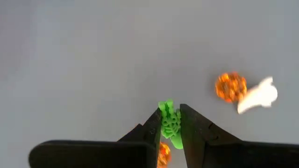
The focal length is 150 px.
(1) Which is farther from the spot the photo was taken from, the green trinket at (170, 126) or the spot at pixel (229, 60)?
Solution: the spot at pixel (229, 60)
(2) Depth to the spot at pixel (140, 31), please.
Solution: ~5.1 in
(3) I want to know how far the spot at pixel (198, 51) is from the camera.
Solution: ~5.1 in
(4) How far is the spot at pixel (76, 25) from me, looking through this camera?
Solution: ~5.1 in
